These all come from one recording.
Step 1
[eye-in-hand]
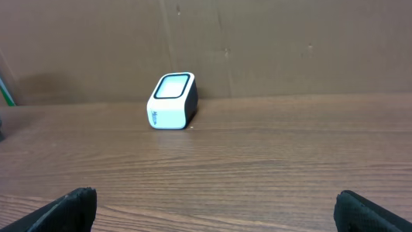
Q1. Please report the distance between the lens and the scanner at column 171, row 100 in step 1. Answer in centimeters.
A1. about 53.2 centimeters

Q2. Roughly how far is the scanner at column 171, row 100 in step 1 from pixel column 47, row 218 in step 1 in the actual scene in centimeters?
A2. about 46.4 centimeters

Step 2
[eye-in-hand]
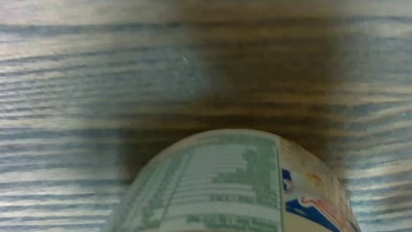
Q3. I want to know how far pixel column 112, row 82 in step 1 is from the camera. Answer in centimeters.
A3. about 74.5 centimeters

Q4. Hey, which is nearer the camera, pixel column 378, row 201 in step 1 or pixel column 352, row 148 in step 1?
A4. pixel column 378, row 201 in step 1

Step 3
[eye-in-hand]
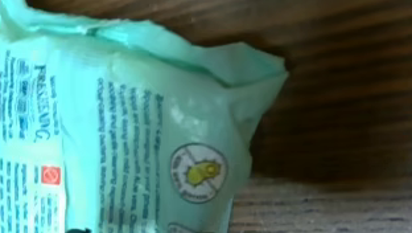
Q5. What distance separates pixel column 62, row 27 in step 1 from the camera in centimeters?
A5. about 70.8 centimeters

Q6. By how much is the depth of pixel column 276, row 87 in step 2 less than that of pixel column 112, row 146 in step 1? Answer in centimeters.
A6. 43.0 centimeters

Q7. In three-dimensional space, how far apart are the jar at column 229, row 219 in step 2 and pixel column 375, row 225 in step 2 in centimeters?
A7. about 6.5 centimeters

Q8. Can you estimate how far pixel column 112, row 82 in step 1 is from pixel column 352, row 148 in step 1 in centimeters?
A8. about 63.7 centimeters

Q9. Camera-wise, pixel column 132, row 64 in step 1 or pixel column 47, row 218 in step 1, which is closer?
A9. pixel column 47, row 218 in step 1

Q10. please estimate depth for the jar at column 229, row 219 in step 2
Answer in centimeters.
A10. about 6.3 centimeters

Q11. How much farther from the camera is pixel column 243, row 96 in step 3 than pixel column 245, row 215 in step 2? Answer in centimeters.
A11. 3.1 centimeters

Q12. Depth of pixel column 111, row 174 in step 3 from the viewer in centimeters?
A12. about 9.2 centimeters

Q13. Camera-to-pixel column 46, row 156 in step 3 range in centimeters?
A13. about 10.9 centimeters

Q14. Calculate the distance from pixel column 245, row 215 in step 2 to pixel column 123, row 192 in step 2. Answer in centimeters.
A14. about 5.9 centimeters

